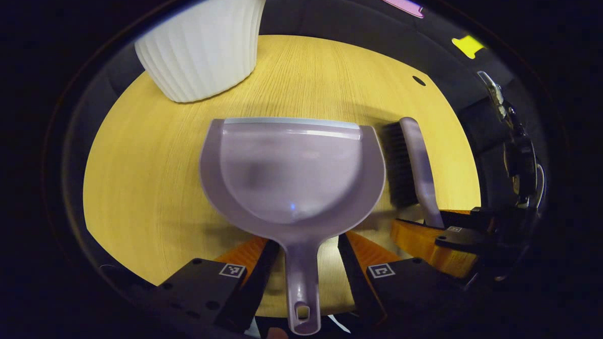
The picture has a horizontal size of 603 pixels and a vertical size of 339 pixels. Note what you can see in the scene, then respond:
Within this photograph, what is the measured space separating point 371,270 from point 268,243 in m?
0.074

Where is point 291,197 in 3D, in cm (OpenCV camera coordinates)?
(-0.8, 2.7, 13.3)

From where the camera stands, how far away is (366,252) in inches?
3.42

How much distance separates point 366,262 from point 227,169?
134 mm

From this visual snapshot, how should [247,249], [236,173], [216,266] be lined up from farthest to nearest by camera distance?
1. [236,173]
2. [247,249]
3. [216,266]

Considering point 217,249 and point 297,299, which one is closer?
point 297,299

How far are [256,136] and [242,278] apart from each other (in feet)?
0.413

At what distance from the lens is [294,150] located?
0.142m

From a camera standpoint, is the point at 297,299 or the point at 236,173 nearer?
the point at 297,299

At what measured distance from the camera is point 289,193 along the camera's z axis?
134 millimetres

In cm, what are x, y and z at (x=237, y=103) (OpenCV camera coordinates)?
(-7.1, -8.4, 15.7)

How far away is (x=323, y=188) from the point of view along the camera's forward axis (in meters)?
0.138

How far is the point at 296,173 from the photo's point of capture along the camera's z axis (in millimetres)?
139

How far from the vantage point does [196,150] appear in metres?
0.136

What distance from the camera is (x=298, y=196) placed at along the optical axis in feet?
0.440

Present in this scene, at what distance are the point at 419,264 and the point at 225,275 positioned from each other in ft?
0.350

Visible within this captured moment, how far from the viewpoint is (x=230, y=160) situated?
0.134m
